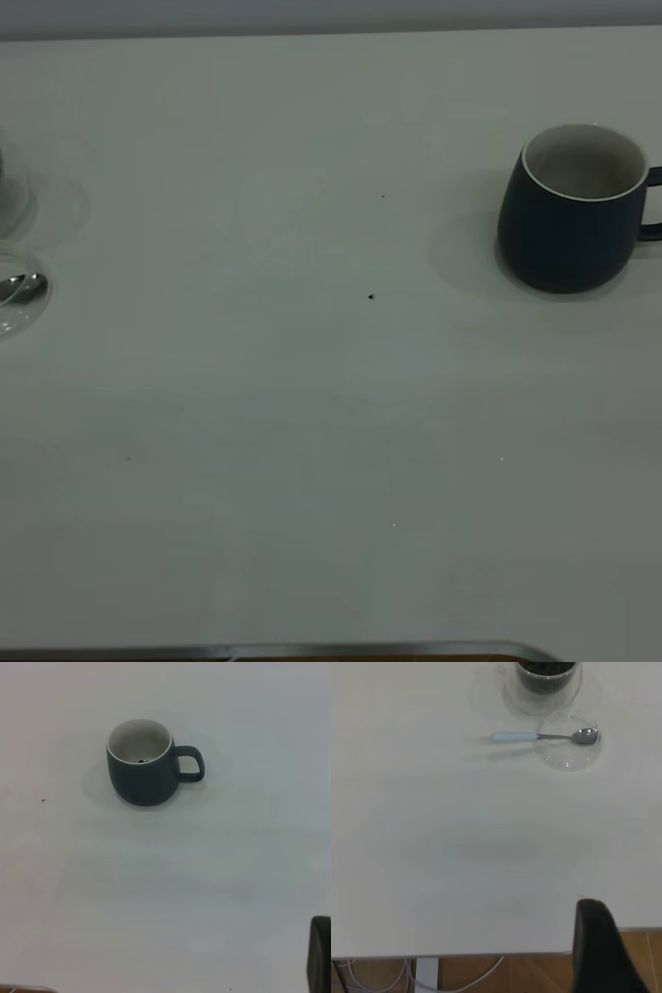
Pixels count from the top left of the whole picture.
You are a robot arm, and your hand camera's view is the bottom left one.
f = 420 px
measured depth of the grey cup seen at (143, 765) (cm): 49
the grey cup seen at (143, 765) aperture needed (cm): 10
